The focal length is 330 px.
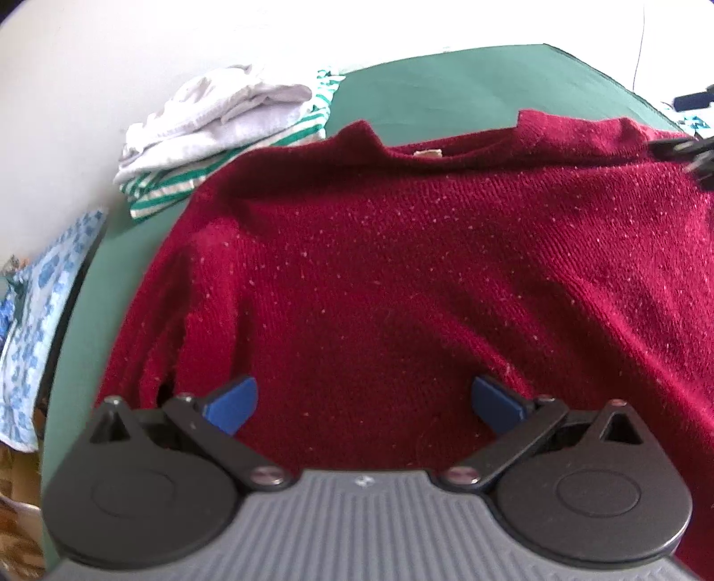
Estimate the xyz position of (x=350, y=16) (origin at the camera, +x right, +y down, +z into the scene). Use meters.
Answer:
(-0.024, -0.455, 0.390)

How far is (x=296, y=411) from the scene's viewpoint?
0.17 m

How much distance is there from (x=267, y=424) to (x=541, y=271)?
17.9 centimetres

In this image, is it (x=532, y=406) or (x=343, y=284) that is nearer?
(x=532, y=406)

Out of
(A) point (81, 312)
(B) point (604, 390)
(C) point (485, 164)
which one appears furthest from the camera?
(A) point (81, 312)

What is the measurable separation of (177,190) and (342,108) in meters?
0.22

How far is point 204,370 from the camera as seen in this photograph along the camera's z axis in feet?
0.57

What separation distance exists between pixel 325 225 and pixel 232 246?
7.2cm

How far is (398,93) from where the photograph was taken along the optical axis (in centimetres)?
35.6

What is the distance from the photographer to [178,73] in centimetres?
40.4

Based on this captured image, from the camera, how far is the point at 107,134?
43.9 centimetres

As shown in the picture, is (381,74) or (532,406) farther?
(381,74)

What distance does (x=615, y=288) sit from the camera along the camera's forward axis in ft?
0.52

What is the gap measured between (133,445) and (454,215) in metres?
0.21

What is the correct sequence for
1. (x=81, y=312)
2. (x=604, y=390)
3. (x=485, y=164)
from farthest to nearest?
1. (x=81, y=312)
2. (x=485, y=164)
3. (x=604, y=390)

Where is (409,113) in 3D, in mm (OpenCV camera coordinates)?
(49, -202, 320)

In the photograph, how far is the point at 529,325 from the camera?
0.532 feet

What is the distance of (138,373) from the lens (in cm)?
19.3

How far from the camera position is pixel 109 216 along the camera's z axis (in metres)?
0.53

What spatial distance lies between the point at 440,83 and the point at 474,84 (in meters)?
0.04

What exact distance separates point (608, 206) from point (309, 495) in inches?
9.88

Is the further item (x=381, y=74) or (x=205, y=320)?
(x=381, y=74)

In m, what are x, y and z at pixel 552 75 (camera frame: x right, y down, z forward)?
(0.266, -0.315, 0.333)
